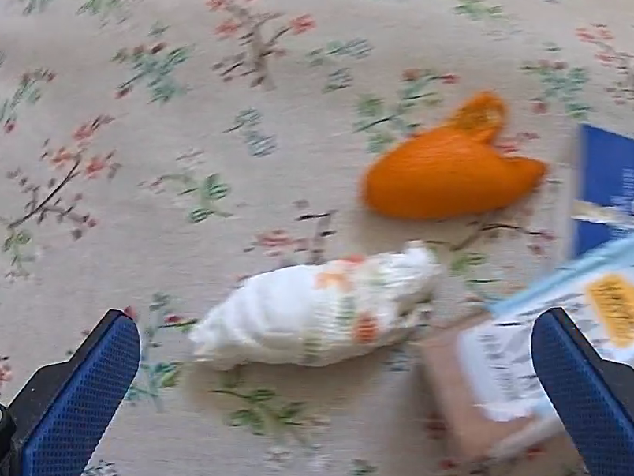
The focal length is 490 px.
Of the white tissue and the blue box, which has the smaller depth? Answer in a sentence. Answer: Of the blue box and the white tissue, the one nearer the lens is the white tissue.
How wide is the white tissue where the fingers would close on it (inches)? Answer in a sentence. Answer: The white tissue is approximately 1.4 inches in width.
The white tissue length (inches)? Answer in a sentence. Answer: The longest visible dimension of the white tissue is 3.5 inches.
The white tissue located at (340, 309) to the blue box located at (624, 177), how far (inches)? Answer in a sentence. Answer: The white tissue located at (340, 309) and the blue box located at (624, 177) sit about 5.7 inches from each other.
